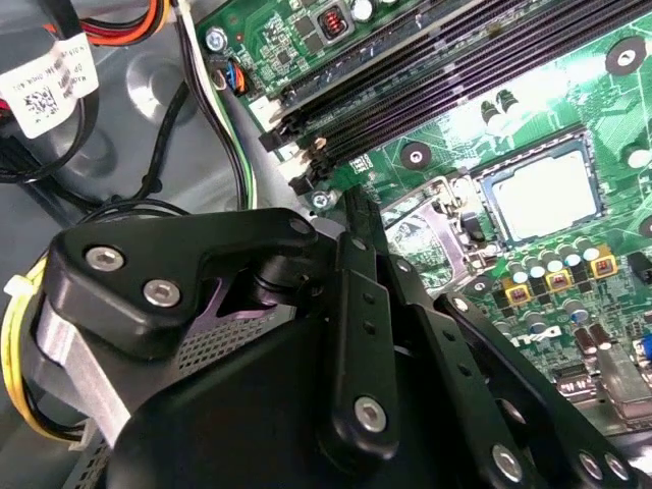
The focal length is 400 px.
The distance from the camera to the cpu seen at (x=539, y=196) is 6.2 inches.
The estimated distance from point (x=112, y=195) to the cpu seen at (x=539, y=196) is 7.6 inches.
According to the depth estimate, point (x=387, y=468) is 2.5 inches from the camera.
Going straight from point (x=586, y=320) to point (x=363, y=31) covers 6.9 inches.
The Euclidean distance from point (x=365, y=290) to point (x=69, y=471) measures 5.4 inches.
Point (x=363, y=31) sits 5.3 inches from the camera.
